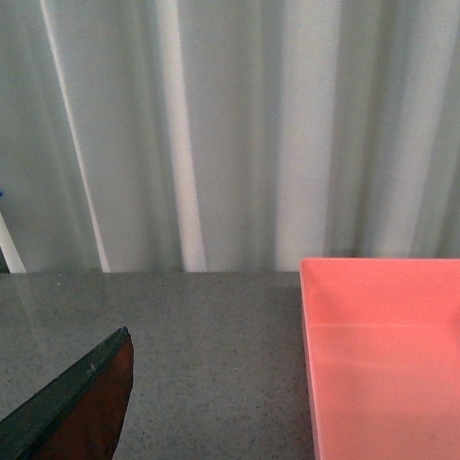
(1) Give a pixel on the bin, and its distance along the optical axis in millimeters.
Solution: <400, 363>, 495 millimetres
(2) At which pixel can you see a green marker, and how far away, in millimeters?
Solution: The camera can't see the green marker from here.
